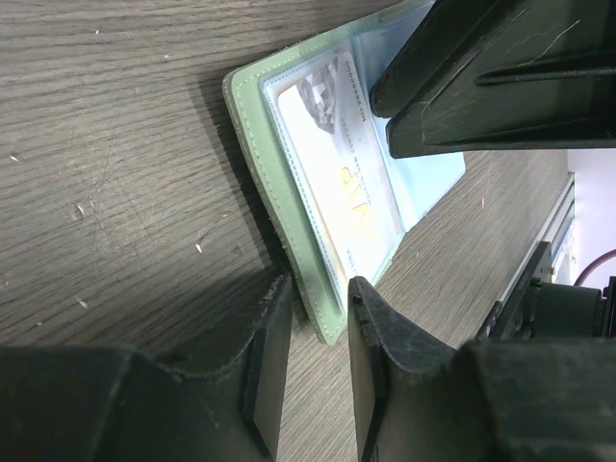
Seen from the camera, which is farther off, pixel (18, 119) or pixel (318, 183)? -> Pixel (318, 183)
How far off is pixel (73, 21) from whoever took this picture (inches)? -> 3.8 inches
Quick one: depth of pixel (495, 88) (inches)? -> 5.2 inches
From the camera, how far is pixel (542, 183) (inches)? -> 18.0 inches
